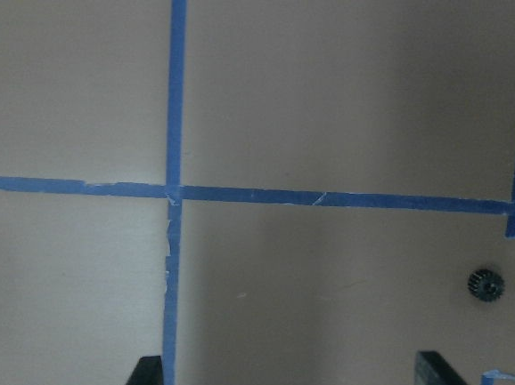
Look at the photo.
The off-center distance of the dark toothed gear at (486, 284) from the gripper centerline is 0.153 m right.
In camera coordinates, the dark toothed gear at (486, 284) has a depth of 0.297 m.
